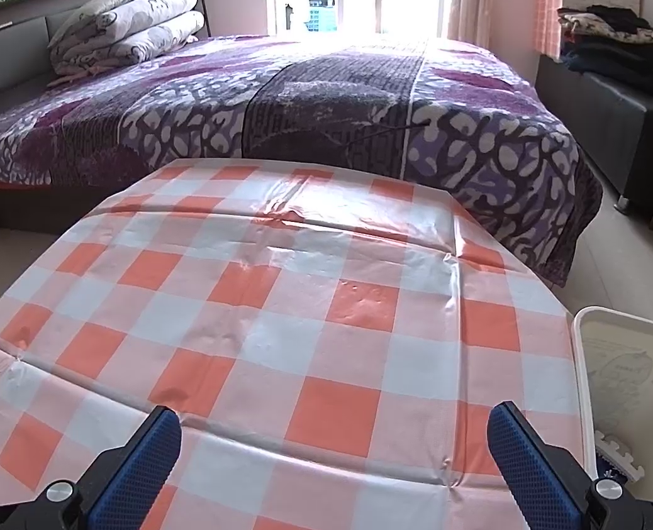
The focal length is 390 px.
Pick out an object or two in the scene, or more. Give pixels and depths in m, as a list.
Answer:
- orange-checked cloth [280, 340]: 0.303 m
- purple cover [318, 101]: 0.569 m

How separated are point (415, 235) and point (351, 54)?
0.748 metres

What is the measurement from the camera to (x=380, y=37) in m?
1.438

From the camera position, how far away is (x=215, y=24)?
2.314 metres

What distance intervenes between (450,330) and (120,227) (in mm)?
400

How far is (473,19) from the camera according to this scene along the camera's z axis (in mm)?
1858

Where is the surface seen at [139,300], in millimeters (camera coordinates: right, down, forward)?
(-180, 31, 341)

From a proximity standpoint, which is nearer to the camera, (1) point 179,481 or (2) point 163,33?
(1) point 179,481

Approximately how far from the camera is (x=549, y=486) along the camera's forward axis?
0.065 m

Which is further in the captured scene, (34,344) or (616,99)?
(616,99)

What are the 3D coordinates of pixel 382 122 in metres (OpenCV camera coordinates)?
(0.082, -0.212, 0.546)

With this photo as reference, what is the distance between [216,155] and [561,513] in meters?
0.665

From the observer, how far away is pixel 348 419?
0.812 feet

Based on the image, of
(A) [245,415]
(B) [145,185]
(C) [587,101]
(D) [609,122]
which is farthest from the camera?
(C) [587,101]

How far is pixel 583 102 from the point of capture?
1281 mm

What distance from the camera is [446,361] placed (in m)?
0.282

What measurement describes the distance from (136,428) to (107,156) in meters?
0.649

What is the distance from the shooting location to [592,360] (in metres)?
0.348
